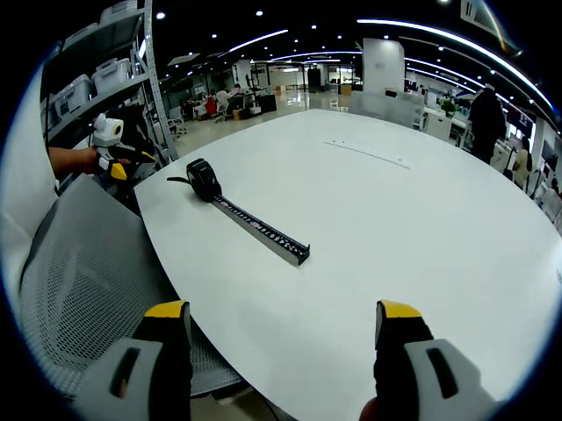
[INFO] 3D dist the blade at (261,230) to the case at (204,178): 6.9in.
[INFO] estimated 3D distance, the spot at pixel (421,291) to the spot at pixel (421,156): 20.4in.
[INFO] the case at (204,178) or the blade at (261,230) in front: The blade.
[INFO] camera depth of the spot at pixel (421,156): 19.2in.
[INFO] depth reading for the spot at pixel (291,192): 14.7in.
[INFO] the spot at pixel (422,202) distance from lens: 12.6in.
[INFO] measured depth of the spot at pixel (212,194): 14.6in.
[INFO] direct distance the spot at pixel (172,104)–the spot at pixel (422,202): 264.0in.
